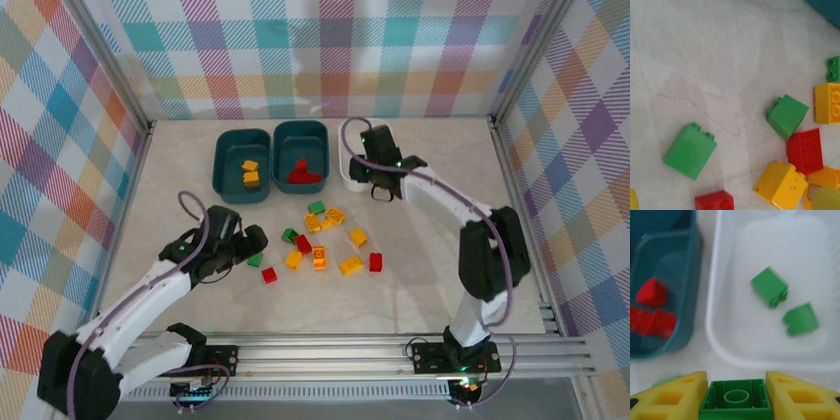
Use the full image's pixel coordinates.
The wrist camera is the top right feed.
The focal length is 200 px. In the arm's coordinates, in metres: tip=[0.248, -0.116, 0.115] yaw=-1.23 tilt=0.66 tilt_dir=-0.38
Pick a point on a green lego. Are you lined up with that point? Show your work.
Green lego: pixel (689, 151)
Going straight down, the gripper lands at: (678, 167)
Offset right in the picture ≈ 0.008 m
Offset up in the picture ≈ 0.014 m
Picture right, in the arm's axes = (cos(yaw), sin(yaw)) = (cos(-1.23), sin(-1.23)) = (0.334, -0.942)
Picture up, in the arm's axes = (-sin(yaw), cos(yaw)) = (0.942, 0.334)
Move = offset right × picture right + offset up × picture up = 0.008 × (0.334, -0.942) + 0.014 × (0.942, 0.334) = (0.016, -0.003) m
New position = tip + move = (0.248, -0.116) + (0.016, -0.003) = (0.264, -0.119) m
Length of the move = √(0.016² + (-0.003)²) = 0.016 m
Lined up (within 0.02 m)? 0.016 < 0.02, so yes
